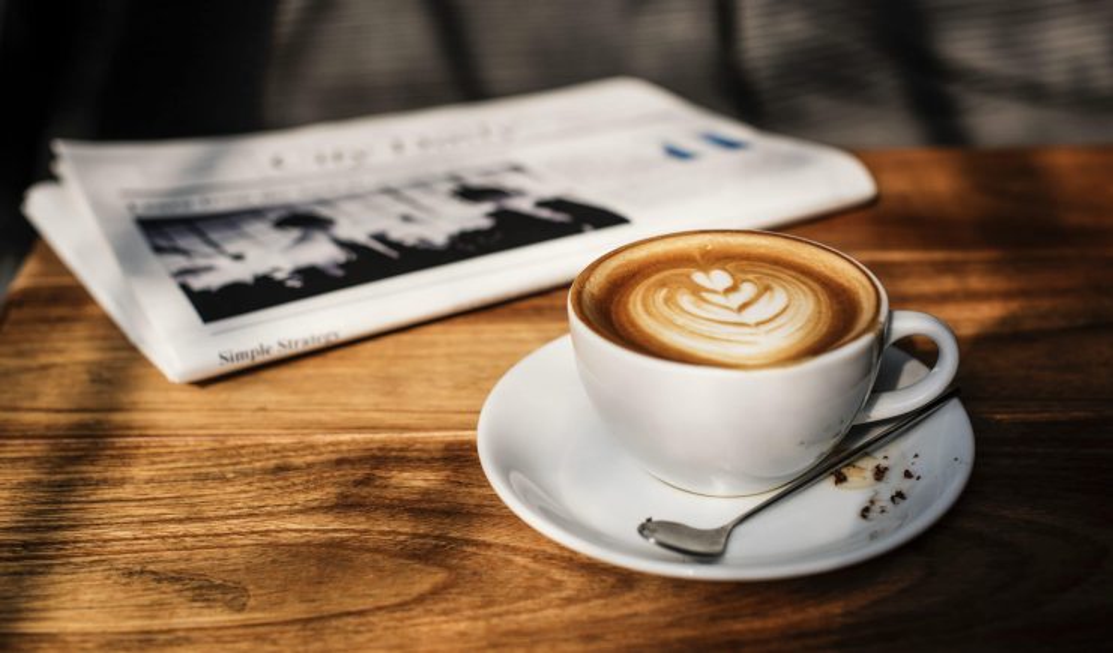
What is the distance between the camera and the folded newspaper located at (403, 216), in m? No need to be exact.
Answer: 0.71 m
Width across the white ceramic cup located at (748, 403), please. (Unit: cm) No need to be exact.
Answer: 11 cm
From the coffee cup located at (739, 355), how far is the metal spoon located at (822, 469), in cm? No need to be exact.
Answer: 5 cm
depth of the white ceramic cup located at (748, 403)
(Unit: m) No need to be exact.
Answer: 0.45 m
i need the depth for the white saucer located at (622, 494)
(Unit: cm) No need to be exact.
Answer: 49 cm
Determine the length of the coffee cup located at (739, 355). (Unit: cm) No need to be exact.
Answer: 12 cm
